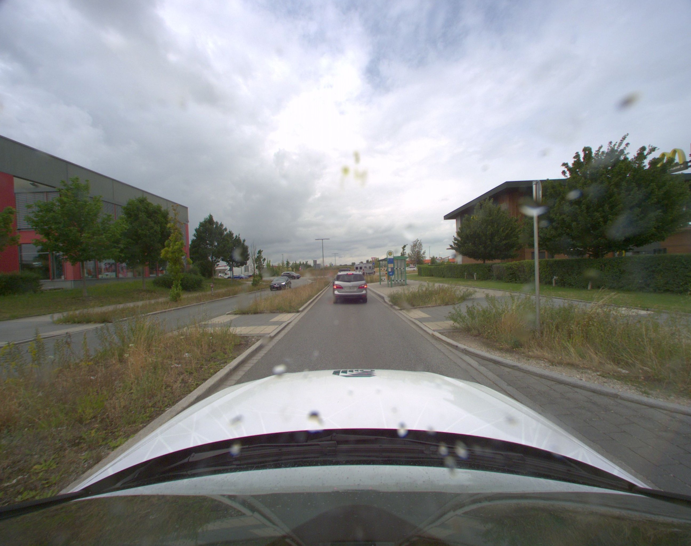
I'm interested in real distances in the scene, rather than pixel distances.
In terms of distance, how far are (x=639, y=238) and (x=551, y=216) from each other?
9.85ft

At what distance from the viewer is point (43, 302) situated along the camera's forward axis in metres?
15.3

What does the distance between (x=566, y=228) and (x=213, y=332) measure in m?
14.0

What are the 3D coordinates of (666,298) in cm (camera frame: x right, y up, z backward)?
(968, -83, -793)

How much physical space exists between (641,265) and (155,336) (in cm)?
1553

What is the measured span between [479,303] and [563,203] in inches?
348

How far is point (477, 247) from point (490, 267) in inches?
76.5

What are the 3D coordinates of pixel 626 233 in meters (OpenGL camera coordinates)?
(10.80, 1.48, -10.12)

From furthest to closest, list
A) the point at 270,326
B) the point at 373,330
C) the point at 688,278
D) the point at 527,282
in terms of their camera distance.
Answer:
1. the point at 527,282
2. the point at 688,278
3. the point at 270,326
4. the point at 373,330

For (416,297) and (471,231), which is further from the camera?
(471,231)

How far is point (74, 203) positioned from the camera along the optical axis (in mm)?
17068

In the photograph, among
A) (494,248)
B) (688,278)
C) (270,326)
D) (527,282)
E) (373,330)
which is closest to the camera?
(373,330)

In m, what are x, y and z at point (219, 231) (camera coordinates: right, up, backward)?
(-18.01, 5.42, -35.44)

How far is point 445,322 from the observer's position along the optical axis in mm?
7060

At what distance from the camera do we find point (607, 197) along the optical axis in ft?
35.0

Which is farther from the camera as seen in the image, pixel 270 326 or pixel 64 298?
pixel 64 298

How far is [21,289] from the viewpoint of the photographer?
18167 millimetres

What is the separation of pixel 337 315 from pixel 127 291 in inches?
868

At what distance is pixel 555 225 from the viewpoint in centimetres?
1138

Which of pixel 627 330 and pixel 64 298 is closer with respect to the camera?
pixel 627 330

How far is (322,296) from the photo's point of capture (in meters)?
17.0

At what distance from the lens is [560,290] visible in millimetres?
11199

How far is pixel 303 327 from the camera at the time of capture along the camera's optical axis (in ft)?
23.7
